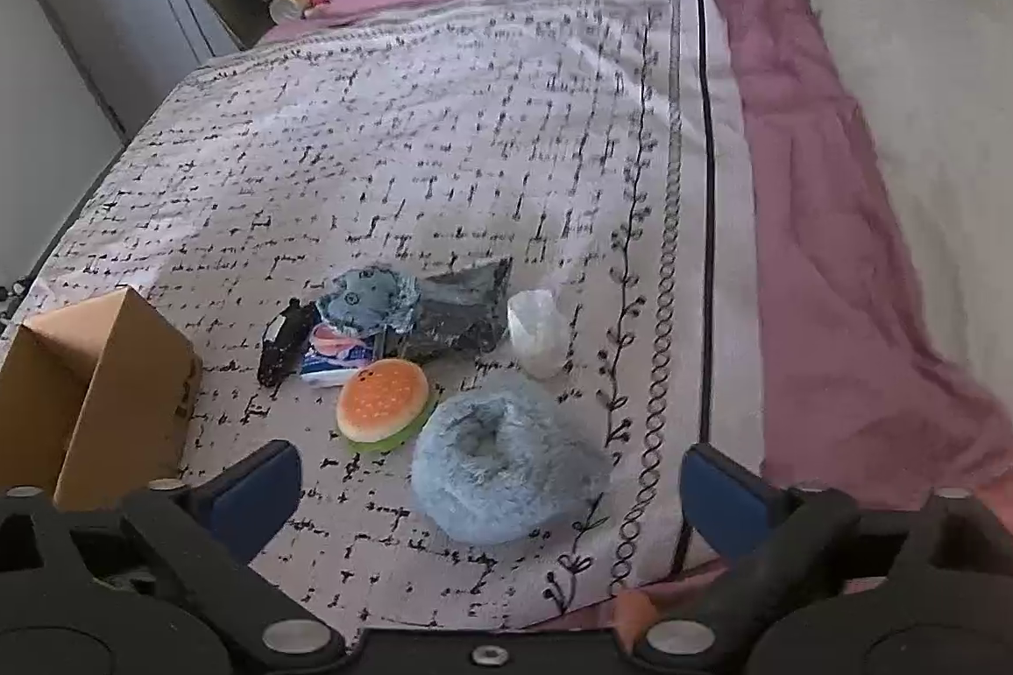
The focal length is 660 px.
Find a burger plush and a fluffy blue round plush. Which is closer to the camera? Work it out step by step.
Burger plush: at (382, 402), depth ≈ 37.3 cm
Fluffy blue round plush: at (503, 467), depth ≈ 29.8 cm
Compare the depths: 29.8 < 37.3
Closer: fluffy blue round plush
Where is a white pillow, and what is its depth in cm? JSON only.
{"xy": [981, 135], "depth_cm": 43.7}
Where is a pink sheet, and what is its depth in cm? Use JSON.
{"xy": [823, 240], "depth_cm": 38.1}
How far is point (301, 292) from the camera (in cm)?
49.7
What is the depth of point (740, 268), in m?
0.41
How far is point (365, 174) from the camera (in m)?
0.56
